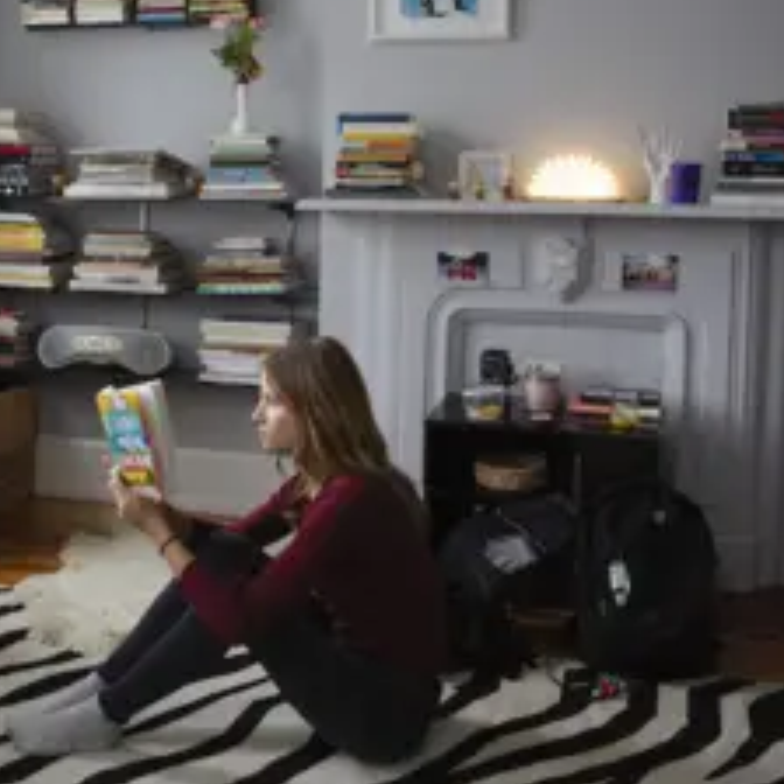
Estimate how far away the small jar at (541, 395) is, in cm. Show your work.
Edge pixels: (542, 364), (542, 420)
Real size ≈ 14.8 cm
Size in the image = 420 − 364 = 56 px
Focal length ≈ 1390 px
Distance from the camera = focal length × real size ÷ size in the image = 1390 × 14.8 ÷ 56 = 367.4 cm
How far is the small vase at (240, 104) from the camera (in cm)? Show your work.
Edge pixels: (239, 81), (239, 134)
Real size ≈ 16.5 cm
Size in the image = 134 − 81 = 53 px
Distance from the camera = focal length × real size ÷ size in the image = 1390 × 16.5 ÷ 53 = 432.7 cm
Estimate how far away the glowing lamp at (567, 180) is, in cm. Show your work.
Edge pixels: (526, 181), (621, 183)
Real size ≈ 26.0 cm
Size in the image = √((621 − 526)² + (183 − 181)²) = 95 px
Distance from the camera = focal length × real size ÷ size in the image = 1390 × 26.0 ÷ 95 = 380.4 cm
